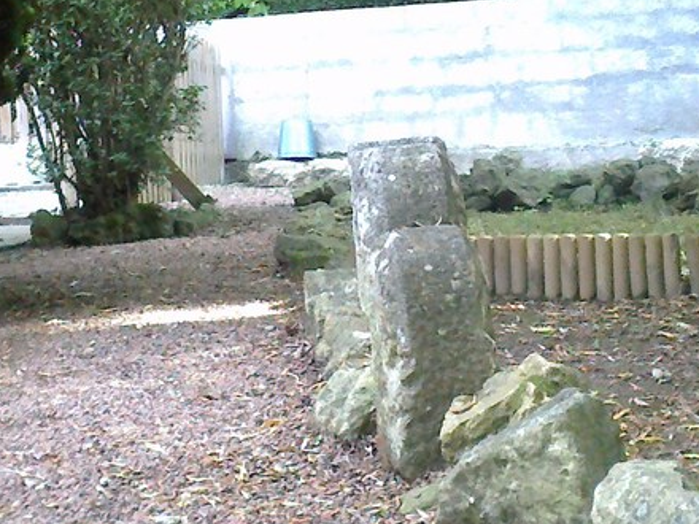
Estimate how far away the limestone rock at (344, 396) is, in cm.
437.1
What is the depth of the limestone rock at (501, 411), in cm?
377.7
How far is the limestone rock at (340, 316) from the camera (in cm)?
517.2
